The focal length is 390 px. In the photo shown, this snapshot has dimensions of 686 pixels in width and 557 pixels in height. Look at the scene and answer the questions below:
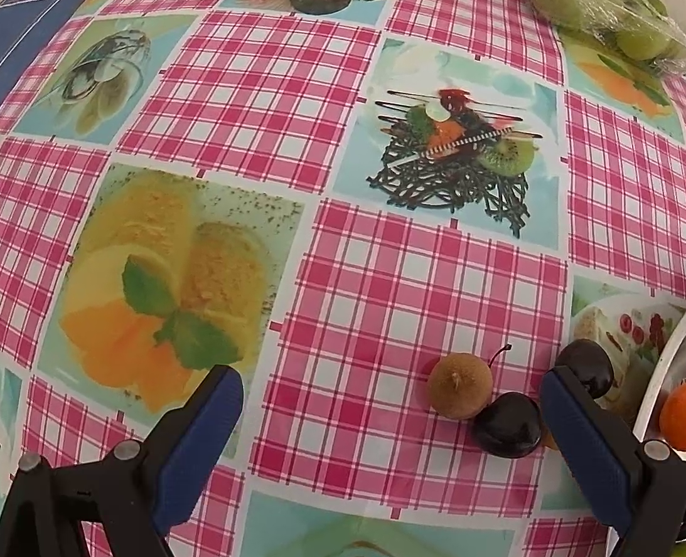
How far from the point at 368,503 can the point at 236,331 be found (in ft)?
0.291

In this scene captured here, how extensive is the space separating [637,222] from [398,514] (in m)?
0.203

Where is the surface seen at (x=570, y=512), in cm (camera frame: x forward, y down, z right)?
(13.2, 11.2, 10.1)

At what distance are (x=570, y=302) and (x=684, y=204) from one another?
0.136m

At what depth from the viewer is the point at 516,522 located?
5.22 inches

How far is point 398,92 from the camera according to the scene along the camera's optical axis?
0.636 ft

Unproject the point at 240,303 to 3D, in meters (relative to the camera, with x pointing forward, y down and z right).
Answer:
(0.160, 0.011, -0.044)

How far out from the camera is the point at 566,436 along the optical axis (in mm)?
83

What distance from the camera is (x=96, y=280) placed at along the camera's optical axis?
16.1cm

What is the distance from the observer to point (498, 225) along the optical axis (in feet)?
0.565

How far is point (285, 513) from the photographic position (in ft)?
0.441

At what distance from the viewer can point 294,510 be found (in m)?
0.135

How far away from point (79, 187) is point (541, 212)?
25.0cm

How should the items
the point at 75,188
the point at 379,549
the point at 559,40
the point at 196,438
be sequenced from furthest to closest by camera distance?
1. the point at 559,40
2. the point at 75,188
3. the point at 379,549
4. the point at 196,438

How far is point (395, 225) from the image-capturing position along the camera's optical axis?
0.171 metres

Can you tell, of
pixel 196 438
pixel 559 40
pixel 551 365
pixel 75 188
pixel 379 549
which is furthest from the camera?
pixel 559 40

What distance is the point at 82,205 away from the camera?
0.564 feet

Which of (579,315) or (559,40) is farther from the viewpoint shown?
(559,40)

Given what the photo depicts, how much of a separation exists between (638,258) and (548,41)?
0.176 metres

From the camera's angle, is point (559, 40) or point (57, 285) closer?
point (57, 285)

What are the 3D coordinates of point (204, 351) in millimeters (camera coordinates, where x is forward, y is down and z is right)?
(154, 31, -59)

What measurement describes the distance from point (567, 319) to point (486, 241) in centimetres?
5.5

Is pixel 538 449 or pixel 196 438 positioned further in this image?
pixel 538 449
